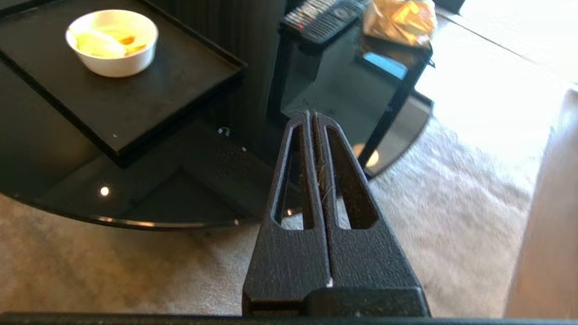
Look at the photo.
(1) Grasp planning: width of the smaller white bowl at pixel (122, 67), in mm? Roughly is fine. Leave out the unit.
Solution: 118
